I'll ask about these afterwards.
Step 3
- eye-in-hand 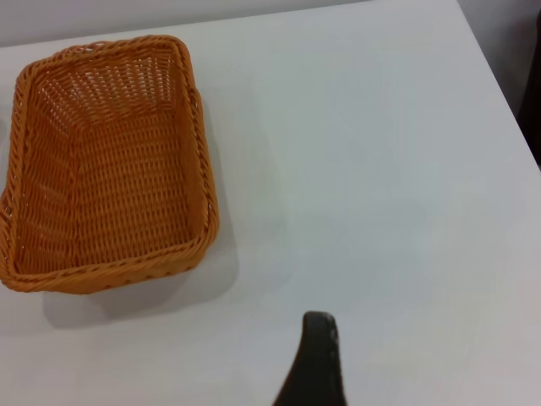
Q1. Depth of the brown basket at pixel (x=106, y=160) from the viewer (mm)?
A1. roughly 613 millimeters

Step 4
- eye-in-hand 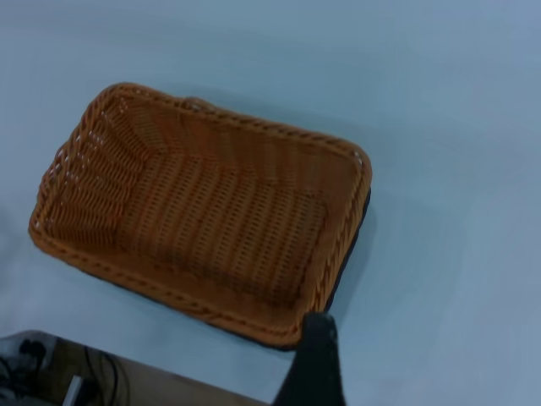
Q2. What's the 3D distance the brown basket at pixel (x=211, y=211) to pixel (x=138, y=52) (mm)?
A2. roughly 294 millimeters

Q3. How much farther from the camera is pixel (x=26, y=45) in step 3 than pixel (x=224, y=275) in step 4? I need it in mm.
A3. 178 millimeters

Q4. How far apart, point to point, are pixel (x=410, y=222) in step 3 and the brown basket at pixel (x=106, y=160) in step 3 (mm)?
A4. roughly 356 millimeters

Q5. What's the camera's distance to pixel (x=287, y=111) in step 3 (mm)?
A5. roughly 640 millimeters

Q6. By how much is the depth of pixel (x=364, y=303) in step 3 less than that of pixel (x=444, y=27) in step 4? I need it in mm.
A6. 161 millimeters

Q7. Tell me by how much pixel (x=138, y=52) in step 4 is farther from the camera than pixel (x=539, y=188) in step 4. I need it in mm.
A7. roughly 170 millimeters

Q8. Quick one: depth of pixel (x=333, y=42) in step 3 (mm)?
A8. roughly 698 millimeters

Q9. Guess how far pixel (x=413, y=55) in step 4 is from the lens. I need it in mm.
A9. roughly 655 millimeters

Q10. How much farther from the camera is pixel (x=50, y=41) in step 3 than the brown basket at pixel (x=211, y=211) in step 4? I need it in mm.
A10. 173 millimeters

